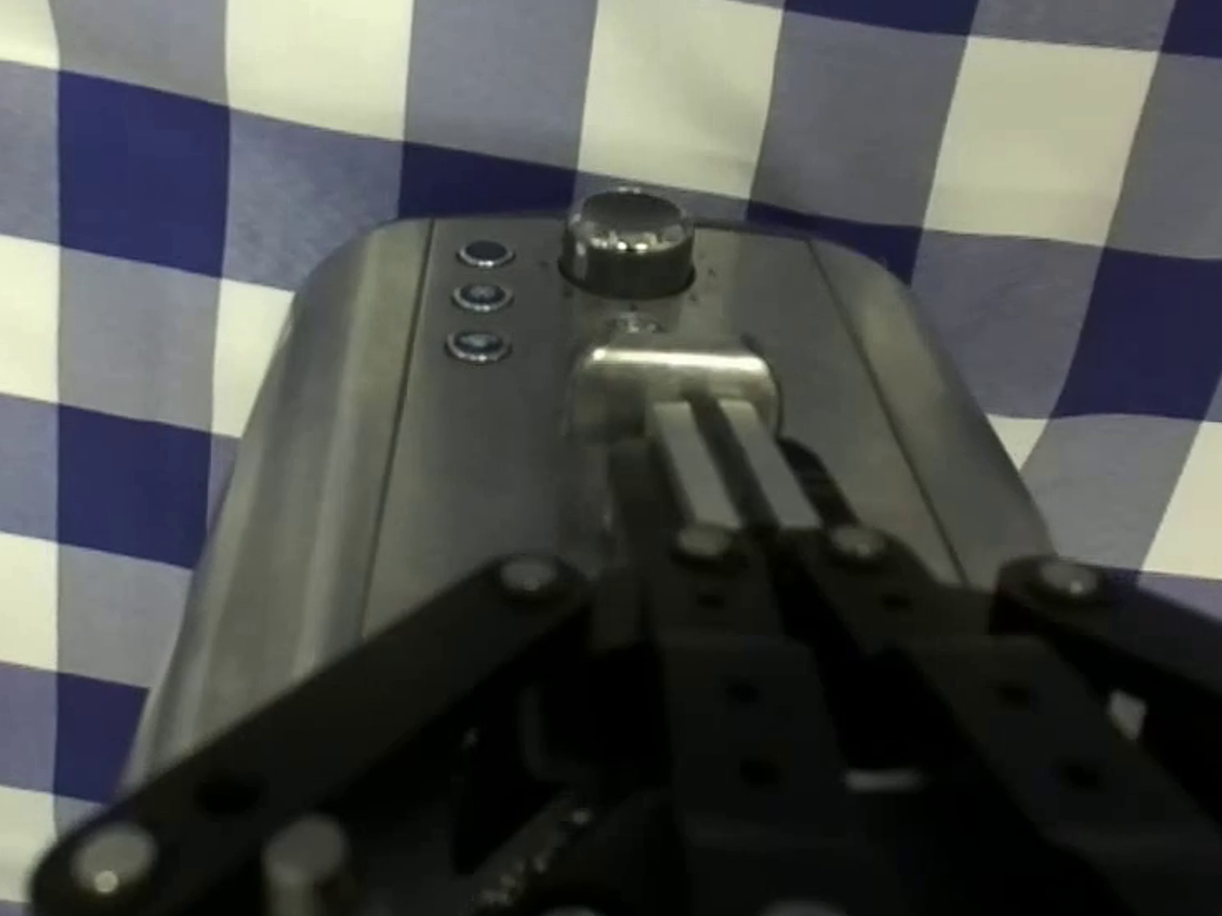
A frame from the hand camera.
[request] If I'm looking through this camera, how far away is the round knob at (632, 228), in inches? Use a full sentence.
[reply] The z-distance from the camera to the round knob at (632, 228) is 8.5 inches.
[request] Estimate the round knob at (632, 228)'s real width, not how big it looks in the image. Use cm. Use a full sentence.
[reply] The true width of the round knob at (632, 228) is 2.3 centimetres.
